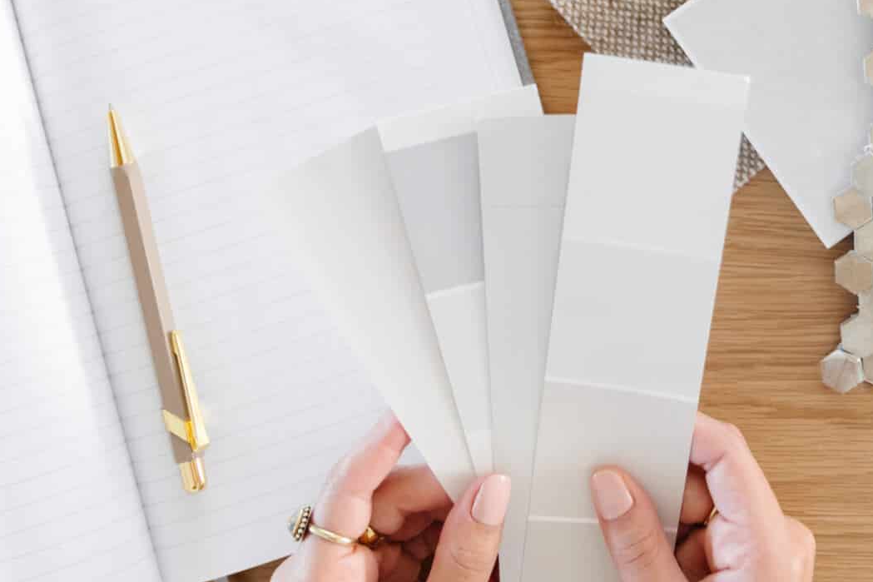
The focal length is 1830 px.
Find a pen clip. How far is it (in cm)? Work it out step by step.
Position in the image: (190, 400)
Endpoints: (176, 331), (195, 451)
Size in pixels = √((195 - 176)² + (451 - 331)²) = 121 px
True size ≈ 3.9 cm
Distance from the camera = focal length × true size / size in pixels = 1830 × 3.9 / 121 = 59.0 cm
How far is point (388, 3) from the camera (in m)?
0.604
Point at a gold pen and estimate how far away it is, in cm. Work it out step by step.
Position in the image: (160, 314)
Endpoints: (109, 109), (199, 490)
Size in pixels = √((199 - 109)² + (490 - 109)²) = 391 px
True size ≈ 12.7 cm
Distance from the camera = focal length × true size / size in pixels = 1830 × 12.7 / 391 = 59.4 cm
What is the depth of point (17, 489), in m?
0.579
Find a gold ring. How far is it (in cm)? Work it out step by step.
Position in the image: (329, 536)
Endpoints: (288, 521), (380, 543)
Size in pixels = √((380 - 288)² + (543 - 521)²) = 95 px
True size ≈ 2.9 cm
Distance from the camera = focal length × true size / size in pixels = 1830 × 2.9 / 95 = 55.9 cm
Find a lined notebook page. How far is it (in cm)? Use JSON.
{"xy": [236, 109], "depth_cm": 60.4}
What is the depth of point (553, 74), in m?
0.604
